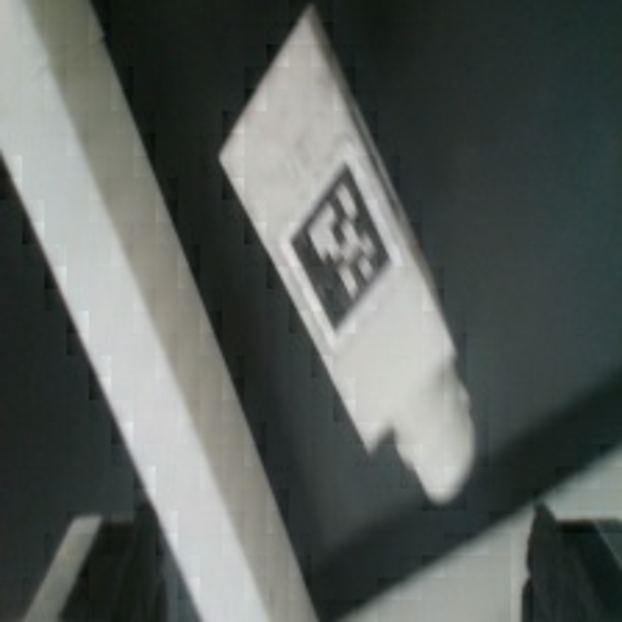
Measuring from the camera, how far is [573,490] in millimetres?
162

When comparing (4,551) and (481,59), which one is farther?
(4,551)

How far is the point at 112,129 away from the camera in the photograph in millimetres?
127

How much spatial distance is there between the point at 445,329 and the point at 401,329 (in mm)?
12

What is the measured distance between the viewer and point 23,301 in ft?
0.513

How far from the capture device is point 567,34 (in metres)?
0.130

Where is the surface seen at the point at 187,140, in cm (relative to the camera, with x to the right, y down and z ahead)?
(-4.1, -3.0, 14.1)

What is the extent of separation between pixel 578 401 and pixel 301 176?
0.370ft

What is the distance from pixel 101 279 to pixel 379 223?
0.076 metres

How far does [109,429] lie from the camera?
16.8 centimetres

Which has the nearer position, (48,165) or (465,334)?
(48,165)

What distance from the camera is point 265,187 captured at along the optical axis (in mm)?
113

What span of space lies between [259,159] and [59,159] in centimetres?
5.2

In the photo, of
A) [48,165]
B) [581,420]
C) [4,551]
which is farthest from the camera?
[4,551]

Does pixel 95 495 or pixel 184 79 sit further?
pixel 95 495

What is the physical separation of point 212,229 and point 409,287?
6.7cm

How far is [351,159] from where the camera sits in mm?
112

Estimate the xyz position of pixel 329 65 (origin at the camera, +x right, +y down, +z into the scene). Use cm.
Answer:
(0.3, -3.4, 10.9)

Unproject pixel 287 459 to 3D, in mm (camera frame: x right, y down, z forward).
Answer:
(-11, 33, 166)

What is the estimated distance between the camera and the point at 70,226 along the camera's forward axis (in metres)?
0.118

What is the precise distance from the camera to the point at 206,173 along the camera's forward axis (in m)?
0.143

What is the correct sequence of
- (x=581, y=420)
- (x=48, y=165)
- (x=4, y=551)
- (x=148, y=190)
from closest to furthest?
(x=48, y=165)
(x=148, y=190)
(x=581, y=420)
(x=4, y=551)

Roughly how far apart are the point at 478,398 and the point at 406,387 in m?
0.047
